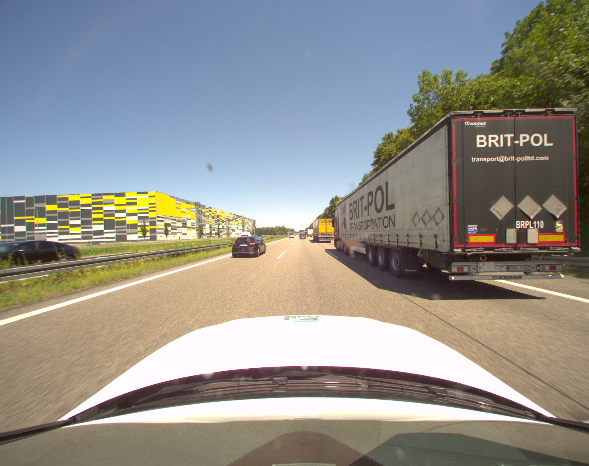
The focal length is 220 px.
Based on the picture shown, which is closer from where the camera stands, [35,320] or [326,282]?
[35,320]

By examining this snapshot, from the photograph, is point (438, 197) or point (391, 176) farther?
point (391, 176)

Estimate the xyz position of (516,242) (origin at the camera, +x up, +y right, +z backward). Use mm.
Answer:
(-175, 3503, -3548)

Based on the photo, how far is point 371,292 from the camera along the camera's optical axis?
18.4 feet

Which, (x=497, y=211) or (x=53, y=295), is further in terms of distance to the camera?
(x=53, y=295)

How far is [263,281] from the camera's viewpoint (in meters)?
7.19

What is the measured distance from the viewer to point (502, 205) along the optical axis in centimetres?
352

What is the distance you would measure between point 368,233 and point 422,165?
477 centimetres

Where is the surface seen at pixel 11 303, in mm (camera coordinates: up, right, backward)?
(-1651, -6736, -5162)

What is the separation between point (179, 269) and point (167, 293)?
177 inches

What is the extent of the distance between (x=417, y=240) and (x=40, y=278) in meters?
11.3

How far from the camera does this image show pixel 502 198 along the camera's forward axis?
351 cm

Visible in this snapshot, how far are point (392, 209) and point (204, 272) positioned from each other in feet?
25.1

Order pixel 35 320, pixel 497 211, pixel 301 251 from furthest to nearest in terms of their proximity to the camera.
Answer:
1. pixel 301 251
2. pixel 35 320
3. pixel 497 211

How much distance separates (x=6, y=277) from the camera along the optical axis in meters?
5.94

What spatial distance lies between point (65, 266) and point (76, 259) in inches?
45.7

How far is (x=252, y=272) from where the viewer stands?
8.71 metres

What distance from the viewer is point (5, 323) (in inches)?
156

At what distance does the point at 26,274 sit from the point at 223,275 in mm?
5380

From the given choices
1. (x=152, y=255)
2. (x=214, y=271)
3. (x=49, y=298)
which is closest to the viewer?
(x=49, y=298)

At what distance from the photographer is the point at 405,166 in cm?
660

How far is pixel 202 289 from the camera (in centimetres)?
624

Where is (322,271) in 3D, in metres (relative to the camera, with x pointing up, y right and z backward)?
(-1.58, 0.95, -8.88)
